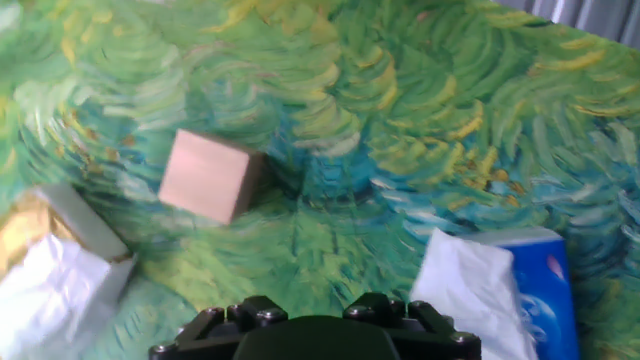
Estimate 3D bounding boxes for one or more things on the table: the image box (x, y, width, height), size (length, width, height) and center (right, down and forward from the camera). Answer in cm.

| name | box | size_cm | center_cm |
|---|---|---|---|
| pink cube block | [158, 130, 105, 94] | [6.7, 6.2, 5.8] | [-8.7, -0.5, 38.6] |

